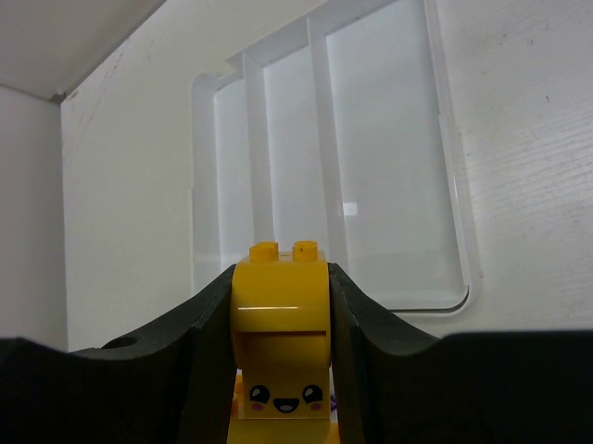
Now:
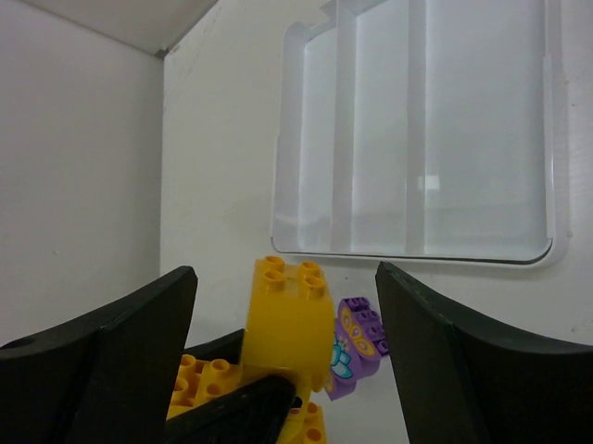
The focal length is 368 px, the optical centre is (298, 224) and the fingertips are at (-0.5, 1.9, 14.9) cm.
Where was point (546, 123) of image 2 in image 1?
[448, 172]
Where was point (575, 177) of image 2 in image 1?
[479, 221]
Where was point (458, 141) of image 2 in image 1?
[371, 188]
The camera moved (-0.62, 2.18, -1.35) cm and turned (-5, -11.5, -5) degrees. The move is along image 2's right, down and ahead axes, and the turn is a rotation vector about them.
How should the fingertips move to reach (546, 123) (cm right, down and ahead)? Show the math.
Same point in image 1: (448, 172)
Lens distortion: small, but the point shifts too little to triangulate reliably
Depth ≈ 24.8 cm
Right of the camera ≈ 17.0 cm
Down from the camera ≈ -6.9 cm
From the fingertips = (right, down, depth) - fingertips = (17.0, -6.9, 24.8) - (-0.5, 1.9, 14.9) = (17.5, -8.8, 9.9) cm
Would closing now pinch that exact spot? no
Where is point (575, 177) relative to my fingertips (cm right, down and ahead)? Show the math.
Same point in image 1: (479, 221)
Lens distortion: small
With the camera's turn undone = (479, 221) rotated by (5, 11.5, 5) degrees = (584, 208)
Parallax in y = 208 - 177 = 31 px
Pixels from centre = 208 - 224 = -16 px
Depth = (focal length · move down - pixels from centre · move ahead) / parallax = (368 · 2.18 - (-16) · (-1.35)) / 31 = (802.24 - 21.6) / 31 = 780.64 / 31 = 25.2 cm
Right of the camera ≈ 19.4 cm
Down from the camera ≈ -3.3 cm
From the fingertips = (right, down, depth) - fingertips = (19.4, -3.3, 25.2) - (-0.5, 1.9, 14.9) = (19.9, -5.2, 10.3) cm
Would closing now pinch that exact spot? no
